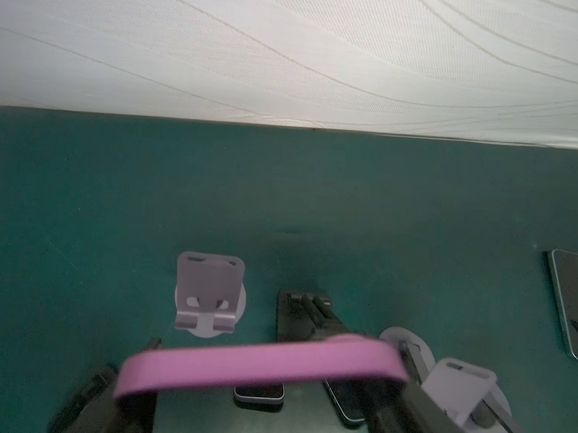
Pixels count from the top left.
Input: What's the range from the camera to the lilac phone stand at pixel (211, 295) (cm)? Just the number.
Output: 23.1
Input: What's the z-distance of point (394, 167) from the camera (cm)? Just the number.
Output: 43.8
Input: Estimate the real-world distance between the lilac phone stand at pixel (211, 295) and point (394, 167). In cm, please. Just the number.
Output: 35.0
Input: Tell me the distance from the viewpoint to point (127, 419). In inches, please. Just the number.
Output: 2.7
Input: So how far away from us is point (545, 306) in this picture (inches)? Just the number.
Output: 16.6
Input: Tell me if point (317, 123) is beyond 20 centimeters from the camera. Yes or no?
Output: yes
